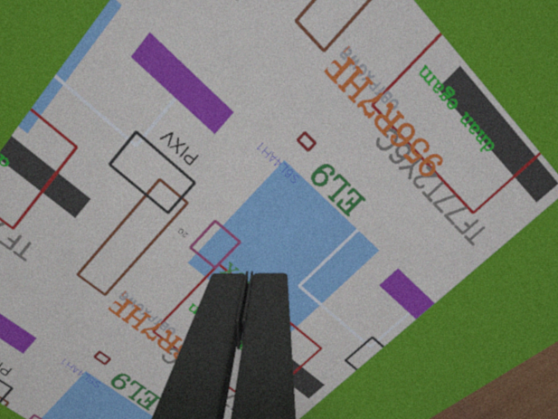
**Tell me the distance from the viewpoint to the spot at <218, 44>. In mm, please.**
135

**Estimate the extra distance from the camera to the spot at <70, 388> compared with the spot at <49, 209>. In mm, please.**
27

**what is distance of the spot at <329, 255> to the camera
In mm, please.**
162

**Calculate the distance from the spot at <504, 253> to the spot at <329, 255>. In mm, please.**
91

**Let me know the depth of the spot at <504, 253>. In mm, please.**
164

